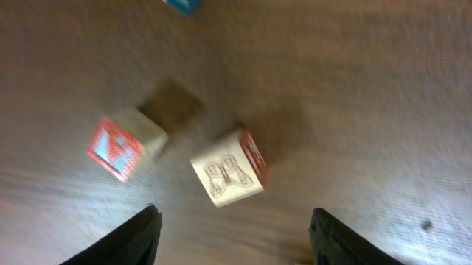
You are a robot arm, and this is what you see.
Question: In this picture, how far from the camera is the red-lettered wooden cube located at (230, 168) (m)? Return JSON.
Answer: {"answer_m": 0.127}

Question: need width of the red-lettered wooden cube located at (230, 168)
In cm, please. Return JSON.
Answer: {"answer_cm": 3.7}

